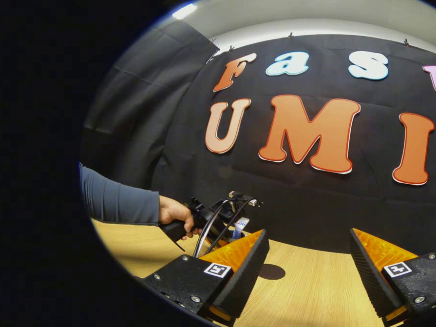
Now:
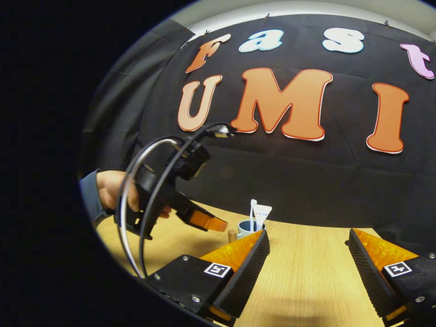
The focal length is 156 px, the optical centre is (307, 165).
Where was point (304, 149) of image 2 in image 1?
[331, 181]
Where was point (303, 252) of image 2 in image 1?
[322, 278]
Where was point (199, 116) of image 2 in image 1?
[227, 139]
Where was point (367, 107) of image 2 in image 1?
[394, 138]
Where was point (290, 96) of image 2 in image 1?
[318, 127]
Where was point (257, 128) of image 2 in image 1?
[286, 158]
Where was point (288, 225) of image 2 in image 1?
[309, 251]
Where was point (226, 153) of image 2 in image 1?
[254, 180]
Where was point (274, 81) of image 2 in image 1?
[302, 110]
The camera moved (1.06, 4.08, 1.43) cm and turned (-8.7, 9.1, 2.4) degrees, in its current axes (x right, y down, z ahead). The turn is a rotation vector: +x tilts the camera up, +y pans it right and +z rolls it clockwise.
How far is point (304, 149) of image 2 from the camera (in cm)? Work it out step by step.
Same point in image 1: (331, 181)
Lens distortion: small
Corrected for the turn = (331, 181) rotated by (8.7, -9.1, -2.4) degrees = (306, 157)
Disparity in y = 157 - 149 = 8 px, too small to triangulate
Estimated depth ≈ 53.7 cm
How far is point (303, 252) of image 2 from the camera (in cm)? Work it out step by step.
Same point in image 1: (322, 278)
Lens distortion: too large to triangulate
Estimated depth ≈ 41.3 cm
